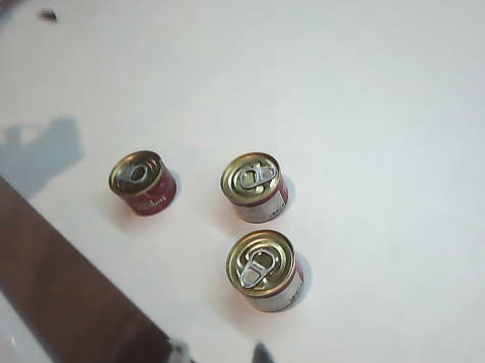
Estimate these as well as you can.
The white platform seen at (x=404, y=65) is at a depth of 48.6cm.
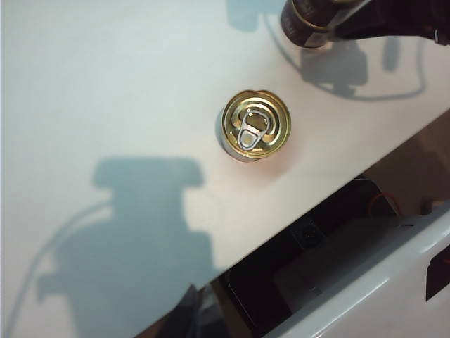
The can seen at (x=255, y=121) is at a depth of 24.8cm.
